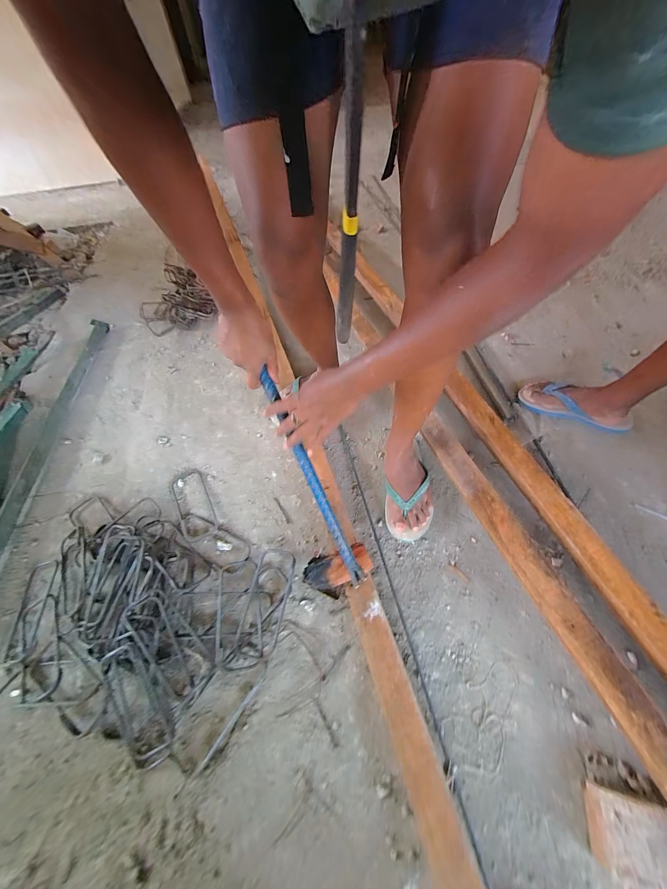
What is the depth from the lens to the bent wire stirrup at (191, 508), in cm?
79.8
